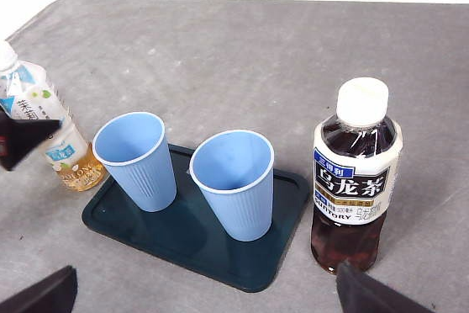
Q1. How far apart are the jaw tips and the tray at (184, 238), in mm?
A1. Looks like 324 mm.

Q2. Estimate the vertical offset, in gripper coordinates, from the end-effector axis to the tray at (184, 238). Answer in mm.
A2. Move 147 mm down.

